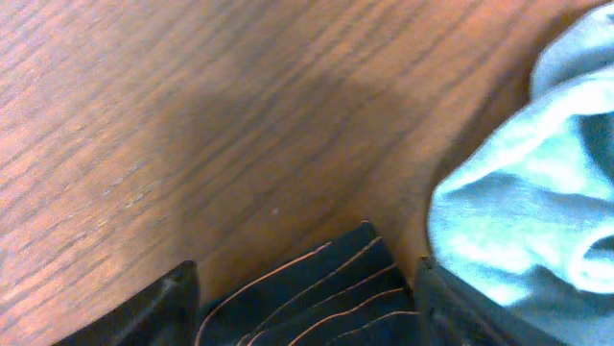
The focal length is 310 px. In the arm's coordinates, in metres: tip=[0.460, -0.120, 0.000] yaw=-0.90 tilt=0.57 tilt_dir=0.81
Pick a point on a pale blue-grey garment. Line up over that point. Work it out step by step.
Pale blue-grey garment: at (521, 214)
Where the gripper would land: (305, 280)
Error right in the image ≈ 0.064 m
Error up in the image ≈ 0.022 m
Image right, in the arm's axes = (cos(yaw), sin(yaw)) = (cos(-0.90), sin(-0.90)) = (0.622, -0.783)
Image up, in the arm's axes = (-sin(yaw), cos(yaw)) = (0.783, 0.622)
Move = error right · image right + error up · image up = 0.064 · (0.622, -0.783) + 0.022 · (0.783, 0.622) = (0.057, -0.036) m
Target = tip + move = (0.460, -0.120) + (0.057, -0.036) = (0.517, -0.156) m
Distance to move = √(0.057² + (-0.036)²) = 0.067 m
Lined up to begin with (within 0.02 m)? 0.067 ≥ 0.02, so no
